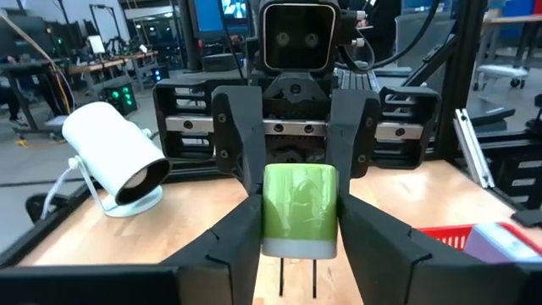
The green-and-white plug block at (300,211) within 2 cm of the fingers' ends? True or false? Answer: true
